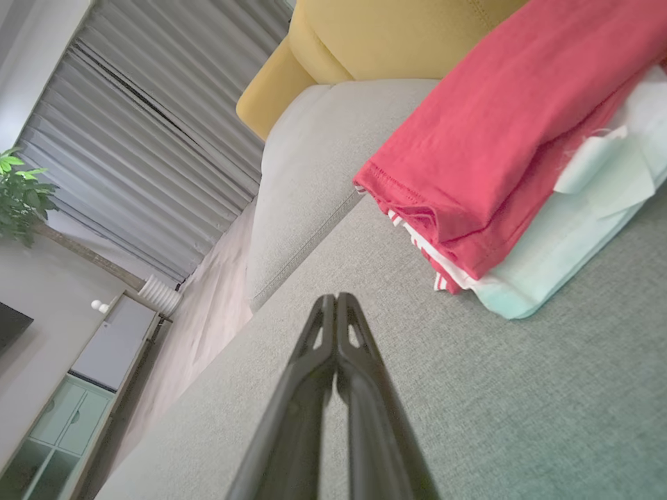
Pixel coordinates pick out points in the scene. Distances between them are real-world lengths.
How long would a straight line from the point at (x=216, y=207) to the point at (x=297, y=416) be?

396.7 centimeters

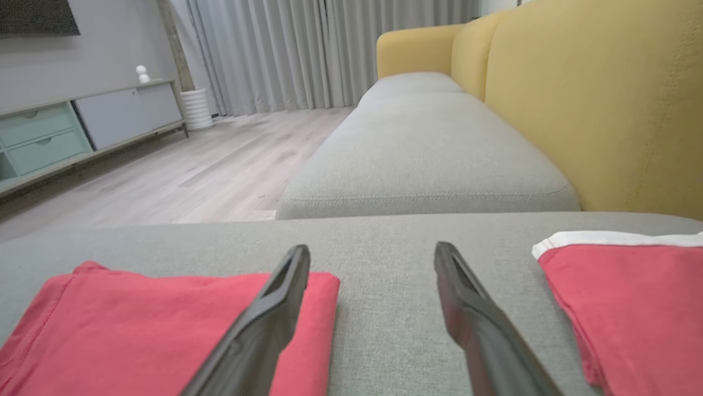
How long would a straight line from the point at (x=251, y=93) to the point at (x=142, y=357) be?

400.3 centimeters

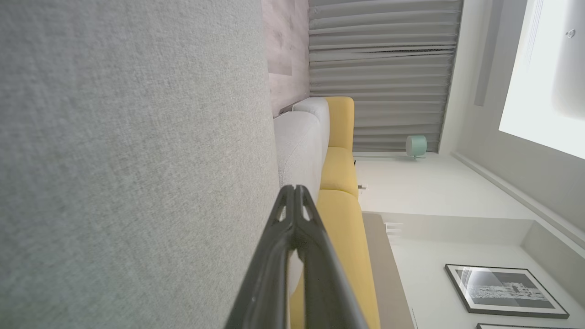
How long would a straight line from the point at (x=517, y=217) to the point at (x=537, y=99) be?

119.5 centimeters

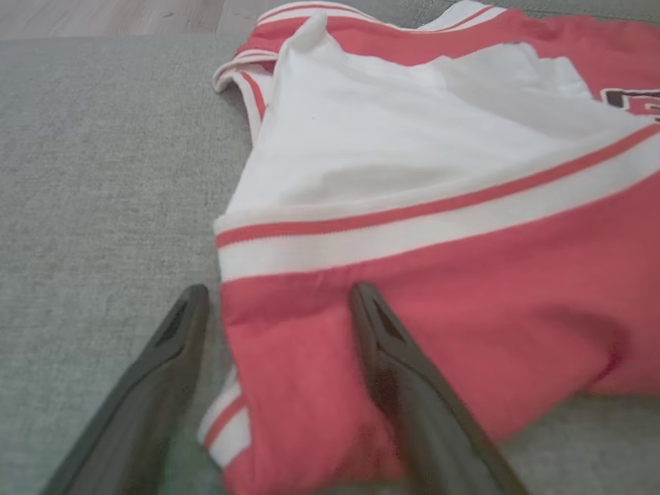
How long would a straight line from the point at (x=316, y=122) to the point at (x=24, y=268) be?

10.3 centimeters

